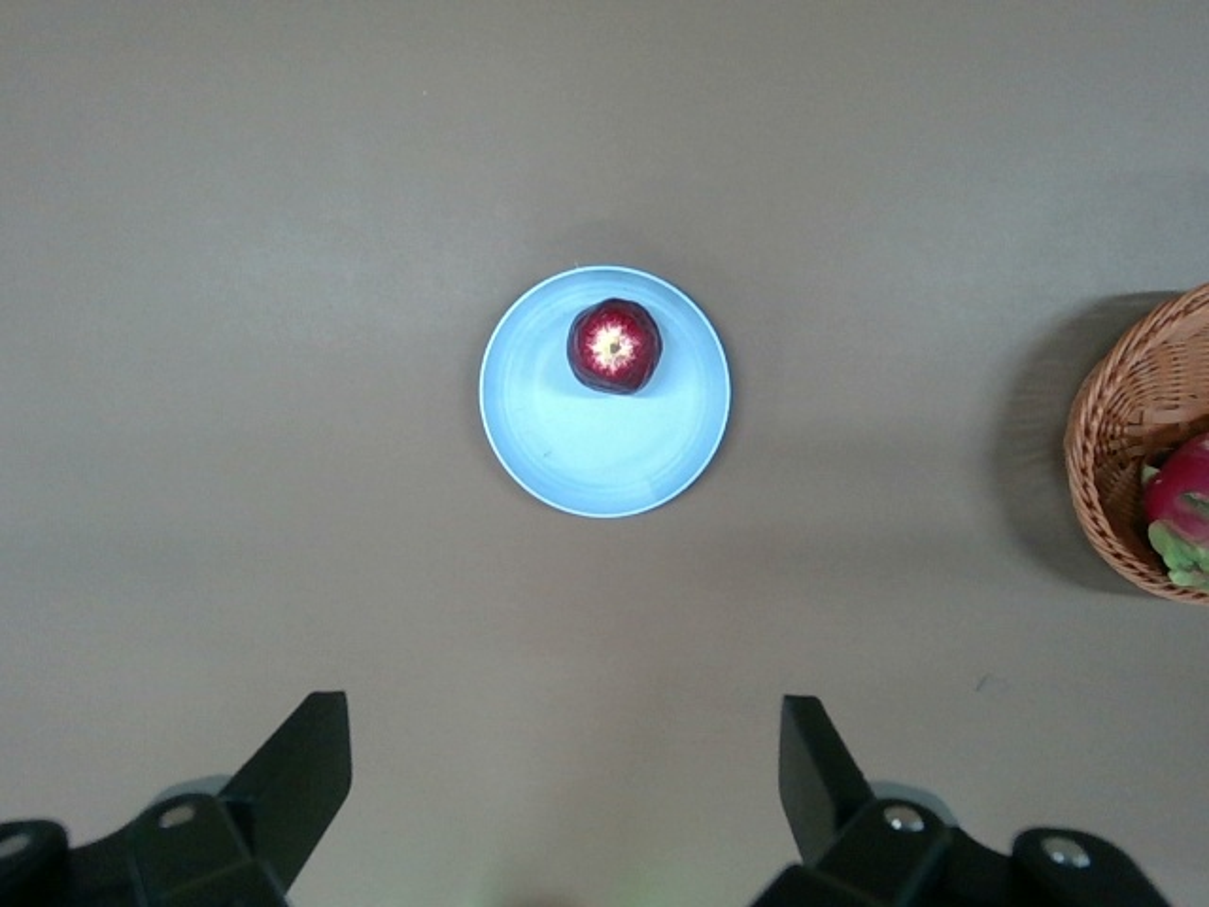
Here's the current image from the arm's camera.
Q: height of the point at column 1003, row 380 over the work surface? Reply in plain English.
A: It's 0.0 centimetres up.
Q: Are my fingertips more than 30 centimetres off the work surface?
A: Yes.
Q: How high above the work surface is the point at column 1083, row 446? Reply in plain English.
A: It's 6.7 centimetres up.
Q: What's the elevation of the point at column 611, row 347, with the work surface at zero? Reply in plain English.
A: Its height is 8.5 centimetres.
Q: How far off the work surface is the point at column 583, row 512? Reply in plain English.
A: It's 2.2 centimetres up.
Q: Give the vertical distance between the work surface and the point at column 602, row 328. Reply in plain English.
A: Its height is 8.4 centimetres.
